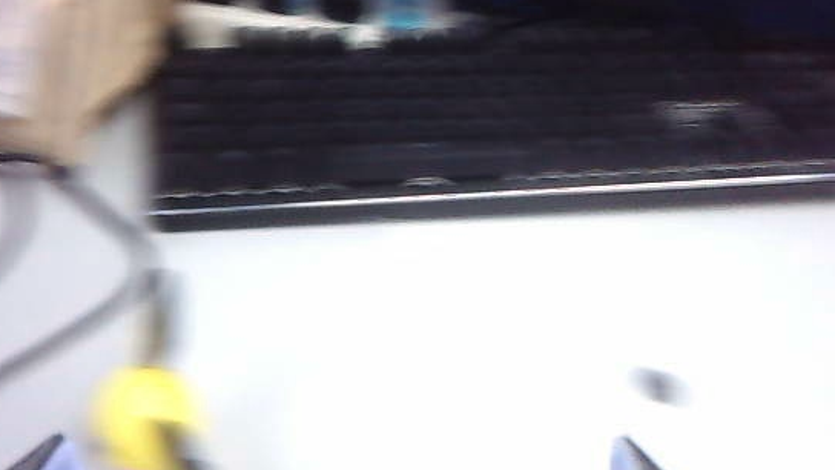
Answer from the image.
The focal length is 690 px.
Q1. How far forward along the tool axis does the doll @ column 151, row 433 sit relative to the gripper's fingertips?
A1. 73 mm.

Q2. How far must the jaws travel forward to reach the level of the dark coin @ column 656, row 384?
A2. 151 mm.

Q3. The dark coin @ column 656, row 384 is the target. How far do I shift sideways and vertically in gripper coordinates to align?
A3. 113 mm right, 145 mm down.

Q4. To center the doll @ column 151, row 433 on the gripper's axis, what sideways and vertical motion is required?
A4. 65 mm left, 84 mm down.

